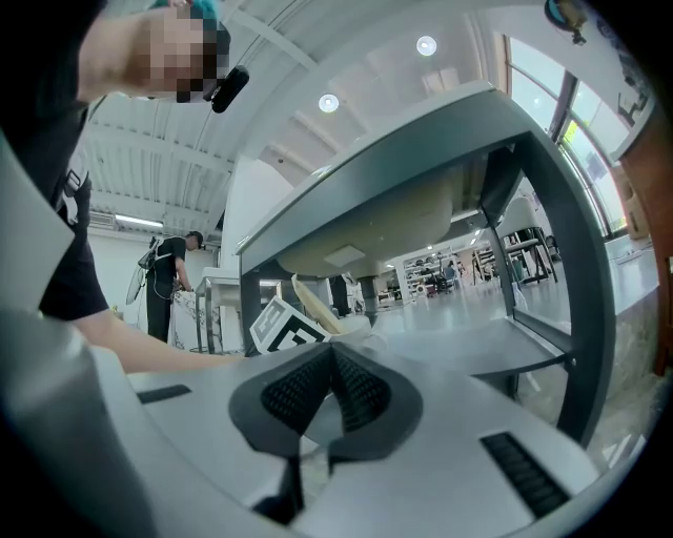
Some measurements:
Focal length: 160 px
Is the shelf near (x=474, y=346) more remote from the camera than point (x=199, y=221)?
No

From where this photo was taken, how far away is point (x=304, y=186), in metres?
0.255 metres, roughly.

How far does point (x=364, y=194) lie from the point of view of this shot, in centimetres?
About 18.4 centimetres from the camera.

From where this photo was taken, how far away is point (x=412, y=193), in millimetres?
203 millimetres.

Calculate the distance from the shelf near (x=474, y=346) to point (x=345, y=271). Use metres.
It's about 0.334 metres.

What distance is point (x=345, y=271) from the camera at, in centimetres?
39.8 centimetres.

